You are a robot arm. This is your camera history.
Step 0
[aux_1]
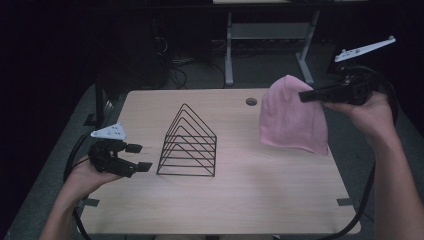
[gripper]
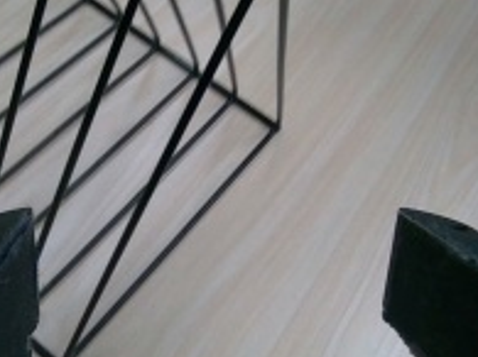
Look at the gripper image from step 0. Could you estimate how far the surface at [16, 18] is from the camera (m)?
~0.343 meters.
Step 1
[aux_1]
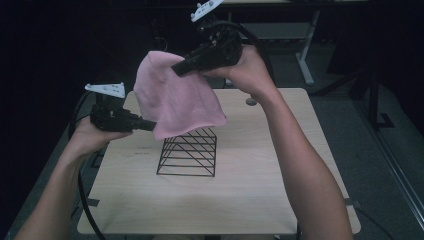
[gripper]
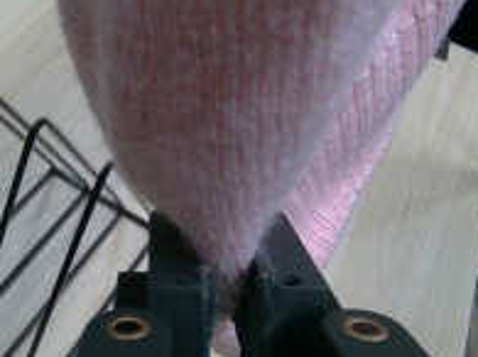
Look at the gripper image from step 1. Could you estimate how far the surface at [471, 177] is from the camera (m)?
~0.522 meters.
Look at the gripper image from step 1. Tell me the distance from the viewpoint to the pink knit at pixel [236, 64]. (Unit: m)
~0.074 meters.
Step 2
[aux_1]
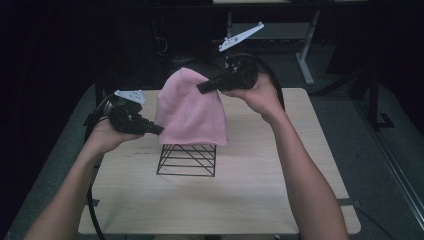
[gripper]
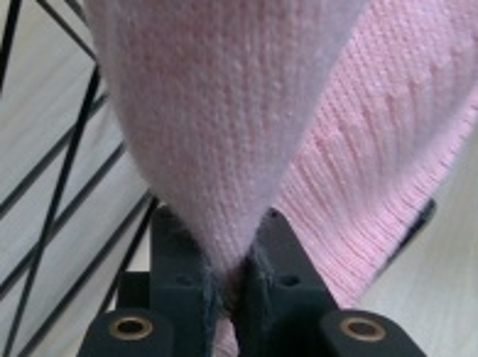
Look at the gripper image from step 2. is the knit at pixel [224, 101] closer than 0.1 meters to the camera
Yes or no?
Yes.
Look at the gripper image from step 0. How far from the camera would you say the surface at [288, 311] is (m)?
~0.283 meters.
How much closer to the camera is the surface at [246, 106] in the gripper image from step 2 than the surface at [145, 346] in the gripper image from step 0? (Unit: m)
0.179 meters.
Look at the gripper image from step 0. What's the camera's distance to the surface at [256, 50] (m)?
~0.372 meters.
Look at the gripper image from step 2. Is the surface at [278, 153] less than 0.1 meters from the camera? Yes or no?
Yes.
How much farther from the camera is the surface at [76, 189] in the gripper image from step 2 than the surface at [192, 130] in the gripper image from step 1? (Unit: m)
0.232 meters.
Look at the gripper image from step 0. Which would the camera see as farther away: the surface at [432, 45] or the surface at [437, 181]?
The surface at [432, 45].
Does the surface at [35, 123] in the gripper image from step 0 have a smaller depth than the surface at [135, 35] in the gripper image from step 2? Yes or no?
No.
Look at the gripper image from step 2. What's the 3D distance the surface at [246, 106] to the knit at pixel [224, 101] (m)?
~0.003 meters.
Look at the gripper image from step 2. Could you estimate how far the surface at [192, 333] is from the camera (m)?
~0.081 meters.
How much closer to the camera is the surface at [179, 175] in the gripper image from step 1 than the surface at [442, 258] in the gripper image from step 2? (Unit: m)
0.263 meters.
